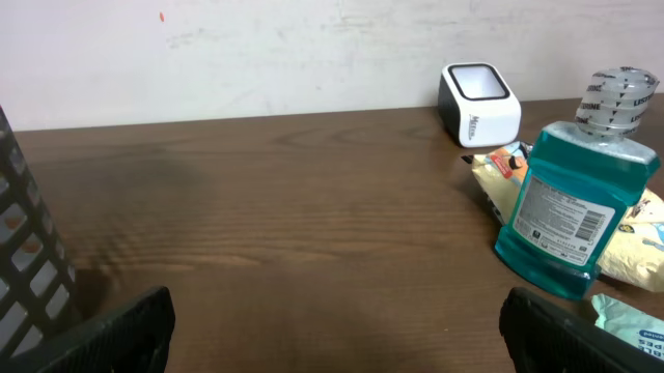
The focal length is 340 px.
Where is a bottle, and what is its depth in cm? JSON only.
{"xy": [591, 167], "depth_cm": 22.1}
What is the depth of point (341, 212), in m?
0.37
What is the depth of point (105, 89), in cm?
55.2
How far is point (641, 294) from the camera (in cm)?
27.5
